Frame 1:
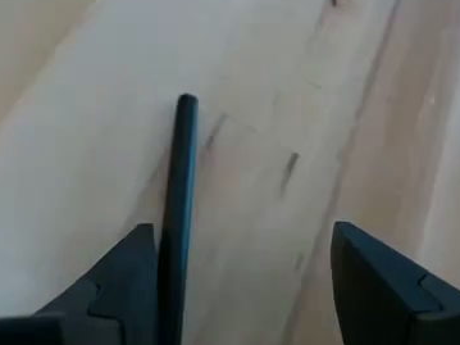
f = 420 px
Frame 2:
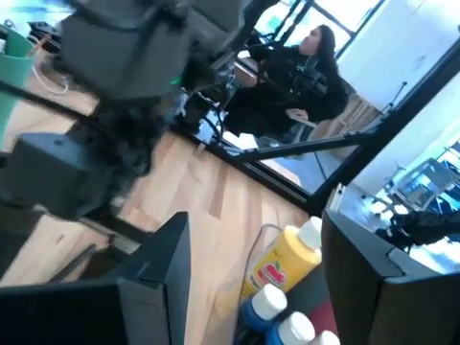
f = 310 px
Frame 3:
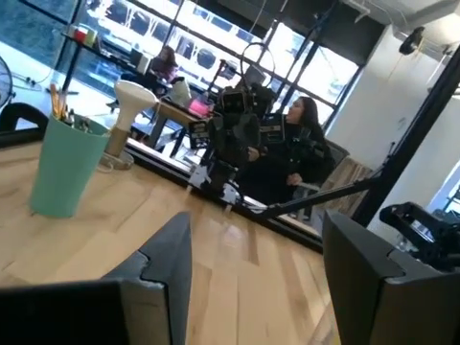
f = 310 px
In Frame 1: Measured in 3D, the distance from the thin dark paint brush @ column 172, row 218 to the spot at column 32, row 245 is 0.038 metres.
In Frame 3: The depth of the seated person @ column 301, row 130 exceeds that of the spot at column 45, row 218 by 1.736 metres.
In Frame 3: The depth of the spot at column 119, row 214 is 0.510 metres.
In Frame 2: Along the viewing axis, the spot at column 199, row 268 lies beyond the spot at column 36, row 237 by 0.102 metres.
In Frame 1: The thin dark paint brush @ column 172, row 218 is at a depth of 0.115 metres.
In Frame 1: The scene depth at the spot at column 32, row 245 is 0.106 metres.
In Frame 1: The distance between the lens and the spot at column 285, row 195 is 0.133 metres.
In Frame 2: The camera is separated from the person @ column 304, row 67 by 1.941 metres.
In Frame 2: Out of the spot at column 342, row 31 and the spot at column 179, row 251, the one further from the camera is the spot at column 342, row 31.
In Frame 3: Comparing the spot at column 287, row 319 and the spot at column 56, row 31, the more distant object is the spot at column 56, row 31.
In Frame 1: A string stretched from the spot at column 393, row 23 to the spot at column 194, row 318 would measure 0.139 metres.
